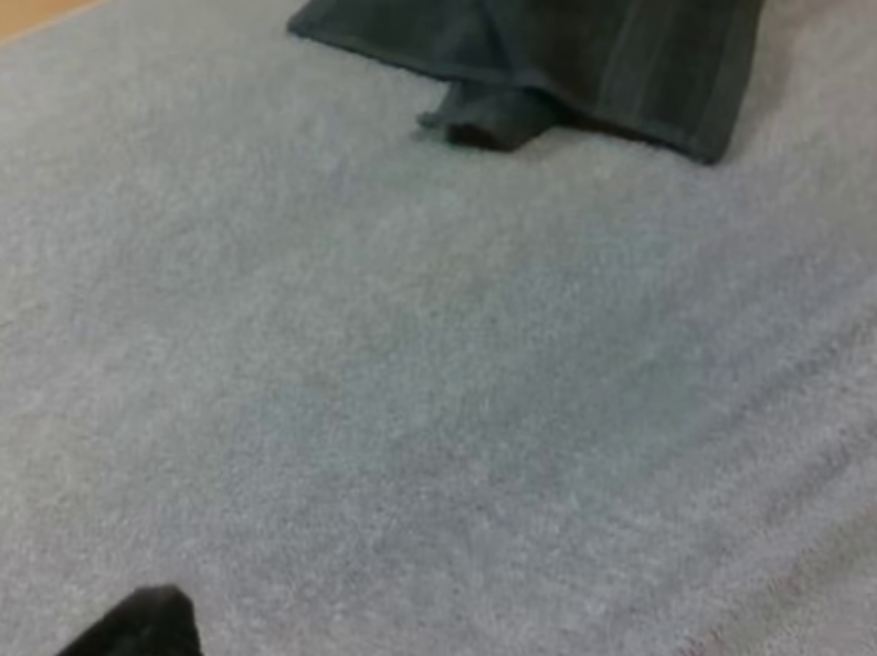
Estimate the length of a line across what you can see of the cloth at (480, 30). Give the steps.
Physical size ≈ 24.6 cm
Edges: (293, 30), (755, 30)
Apparent size = 755 − 293 = 462 px
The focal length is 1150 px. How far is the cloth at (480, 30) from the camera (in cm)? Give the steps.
Depth = focal length × physical size / apparent size = 1150 × 24.6 / 462 = 61.2 cm
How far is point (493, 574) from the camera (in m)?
0.418
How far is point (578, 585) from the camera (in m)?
0.415
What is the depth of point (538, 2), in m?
0.578
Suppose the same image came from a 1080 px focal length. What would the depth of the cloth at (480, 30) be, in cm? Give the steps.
Depth = focal length × physical size / apparent size = 1080 × 24.6 / 462 = 57.5 cm
